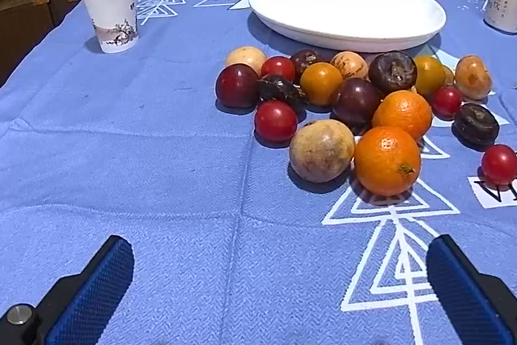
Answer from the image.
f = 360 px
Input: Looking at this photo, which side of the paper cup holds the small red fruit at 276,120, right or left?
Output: right
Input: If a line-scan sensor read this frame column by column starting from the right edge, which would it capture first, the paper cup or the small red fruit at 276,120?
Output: the small red fruit
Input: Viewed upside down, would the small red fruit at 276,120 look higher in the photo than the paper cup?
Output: yes
